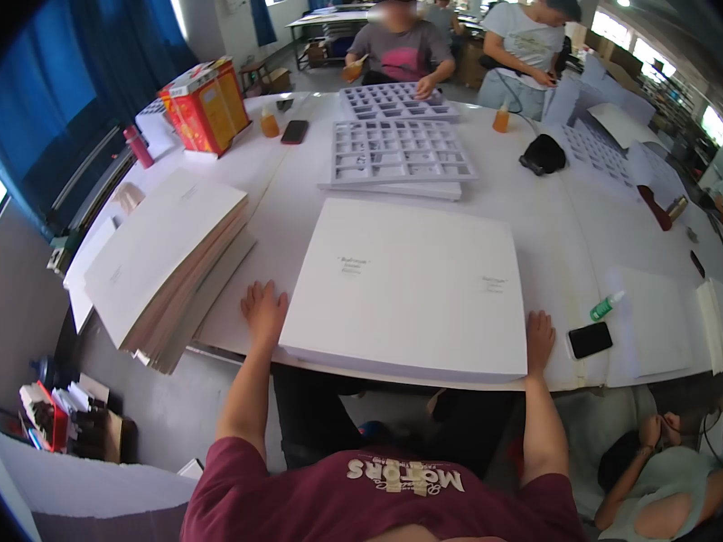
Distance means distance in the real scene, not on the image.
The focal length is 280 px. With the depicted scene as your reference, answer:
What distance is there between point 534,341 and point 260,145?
111.0 cm

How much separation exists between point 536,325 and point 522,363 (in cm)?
17.2

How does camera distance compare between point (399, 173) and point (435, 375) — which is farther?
point (399, 173)

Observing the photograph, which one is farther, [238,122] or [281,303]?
[238,122]

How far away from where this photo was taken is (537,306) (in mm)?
589

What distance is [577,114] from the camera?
1.472 m

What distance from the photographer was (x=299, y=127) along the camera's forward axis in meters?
1.014

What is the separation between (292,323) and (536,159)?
995mm

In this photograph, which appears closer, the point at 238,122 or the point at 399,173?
the point at 399,173

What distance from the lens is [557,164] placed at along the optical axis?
841 millimetres

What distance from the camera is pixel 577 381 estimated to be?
470 millimetres

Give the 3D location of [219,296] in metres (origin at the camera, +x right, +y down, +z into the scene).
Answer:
(-0.356, 0.061, 0.633)

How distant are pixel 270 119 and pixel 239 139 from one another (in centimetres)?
19.4

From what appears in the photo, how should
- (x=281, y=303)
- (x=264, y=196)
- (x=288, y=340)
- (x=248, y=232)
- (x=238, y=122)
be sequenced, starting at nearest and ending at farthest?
(x=288, y=340)
(x=281, y=303)
(x=248, y=232)
(x=264, y=196)
(x=238, y=122)

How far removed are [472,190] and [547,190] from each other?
12.90 inches

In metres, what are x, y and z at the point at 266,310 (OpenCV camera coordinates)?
(-0.199, 0.082, 0.560)

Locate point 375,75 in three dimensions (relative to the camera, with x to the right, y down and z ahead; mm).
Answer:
(70, -1092, 1269)

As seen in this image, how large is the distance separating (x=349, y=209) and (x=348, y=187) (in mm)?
161

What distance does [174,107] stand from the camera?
769 mm

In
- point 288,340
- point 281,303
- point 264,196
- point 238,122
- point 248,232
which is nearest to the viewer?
point 288,340

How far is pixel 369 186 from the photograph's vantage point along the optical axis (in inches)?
28.98

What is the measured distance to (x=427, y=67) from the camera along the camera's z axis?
1.137 metres

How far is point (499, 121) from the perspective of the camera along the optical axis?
936 millimetres
